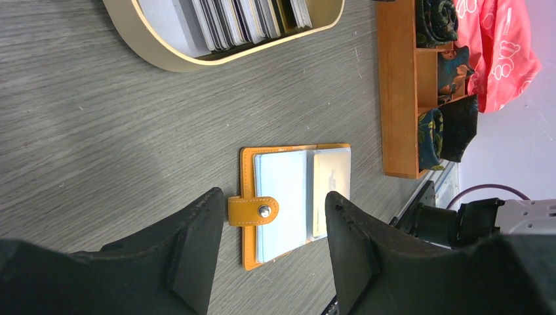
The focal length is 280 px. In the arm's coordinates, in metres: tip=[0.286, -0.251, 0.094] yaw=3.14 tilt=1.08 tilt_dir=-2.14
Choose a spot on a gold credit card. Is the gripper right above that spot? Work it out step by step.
Gold credit card: pixel (332, 159)
Where the gripper would land: (196, 181)
Error right in the image ~ 0.147 m
Error up in the image ~ 0.012 m
Image right, in the arm's axes = (cos(yaw), sin(yaw)) = (cos(3.14), sin(3.14)) = (-1.000, 0.002)
Image up, in the arm's axes = (-sin(yaw), cos(yaw)) = (-0.002, -1.000)
Move = error right * image right + error up * image up = 0.147 * (-1.000, 0.002) + 0.012 * (-0.002, -1.000) = (-0.147, -0.012) m
Goal = tip + move = (0.286, -0.251) + (-0.147, -0.012) = (0.139, -0.263) m
Distance to move = sqrt((-0.147)**2 + (-0.012)**2) = 0.147 m
Lined up (within 0.02 m)? 0.147 >= 0.02, so no
